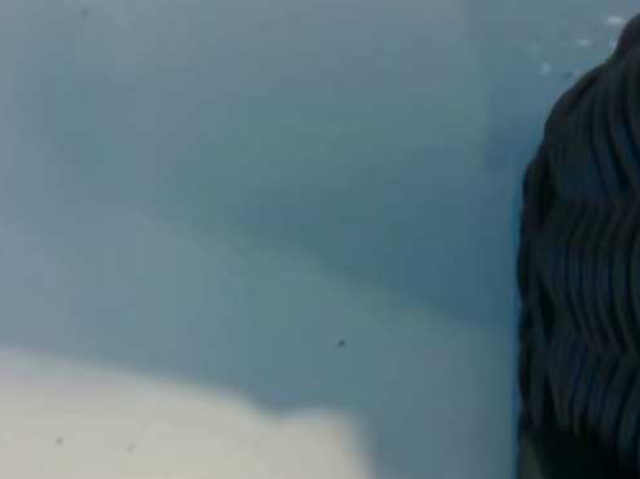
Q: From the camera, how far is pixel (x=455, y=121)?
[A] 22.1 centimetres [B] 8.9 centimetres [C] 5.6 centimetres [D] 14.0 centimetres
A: D
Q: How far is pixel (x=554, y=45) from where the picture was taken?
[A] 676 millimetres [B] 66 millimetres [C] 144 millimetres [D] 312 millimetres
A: C
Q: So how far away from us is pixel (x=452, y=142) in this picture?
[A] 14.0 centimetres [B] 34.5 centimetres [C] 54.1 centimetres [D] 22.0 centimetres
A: A
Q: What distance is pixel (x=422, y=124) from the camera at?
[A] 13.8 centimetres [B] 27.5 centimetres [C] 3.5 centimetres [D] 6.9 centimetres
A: A
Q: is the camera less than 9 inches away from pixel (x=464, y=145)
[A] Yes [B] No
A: A
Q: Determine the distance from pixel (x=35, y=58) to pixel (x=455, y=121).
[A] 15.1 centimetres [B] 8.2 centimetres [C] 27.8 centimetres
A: B
